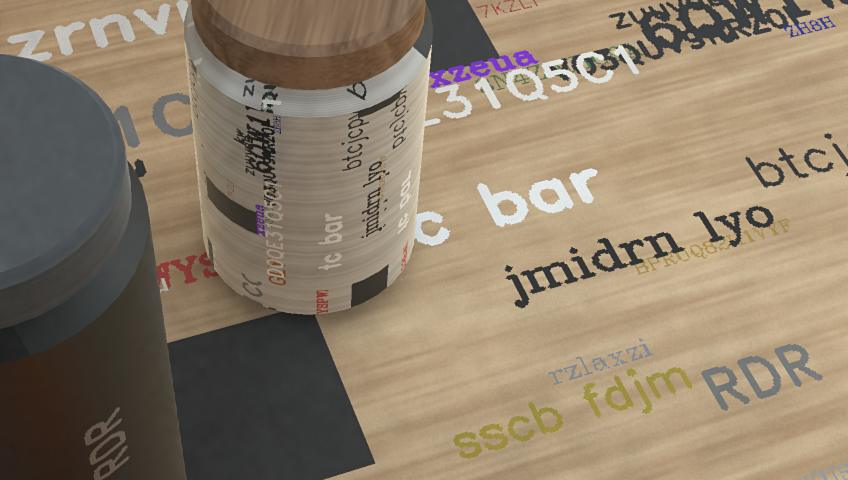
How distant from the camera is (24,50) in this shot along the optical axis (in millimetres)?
481

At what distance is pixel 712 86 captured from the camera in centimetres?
49.0

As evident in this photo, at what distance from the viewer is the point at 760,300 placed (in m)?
0.436

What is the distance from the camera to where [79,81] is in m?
0.277

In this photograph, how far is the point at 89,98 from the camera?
273 millimetres

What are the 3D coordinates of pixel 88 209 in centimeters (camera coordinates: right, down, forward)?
(-6.0, -0.5, 25.7)

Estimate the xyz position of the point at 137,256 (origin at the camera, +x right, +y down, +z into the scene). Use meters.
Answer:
(-0.055, 0.003, 0.275)

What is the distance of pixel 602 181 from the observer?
0.461 meters

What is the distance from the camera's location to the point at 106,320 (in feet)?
0.886

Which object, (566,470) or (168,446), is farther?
(566,470)

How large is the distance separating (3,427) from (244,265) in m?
0.136

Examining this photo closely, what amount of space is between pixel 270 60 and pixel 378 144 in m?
0.041

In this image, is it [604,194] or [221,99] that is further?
[604,194]

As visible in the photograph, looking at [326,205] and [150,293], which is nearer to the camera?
[150,293]

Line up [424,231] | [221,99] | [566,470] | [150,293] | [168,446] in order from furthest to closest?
[424,231]
[566,470]
[221,99]
[168,446]
[150,293]

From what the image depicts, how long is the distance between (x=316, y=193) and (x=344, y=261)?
3.2 cm

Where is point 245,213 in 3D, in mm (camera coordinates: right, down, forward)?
(-48, -7, 385)

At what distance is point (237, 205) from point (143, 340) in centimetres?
9.9

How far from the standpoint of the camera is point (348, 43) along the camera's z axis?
13.32 inches

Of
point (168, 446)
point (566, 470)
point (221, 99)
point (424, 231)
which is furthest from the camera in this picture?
point (424, 231)

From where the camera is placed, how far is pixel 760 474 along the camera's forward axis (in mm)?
399

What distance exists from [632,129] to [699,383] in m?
0.098
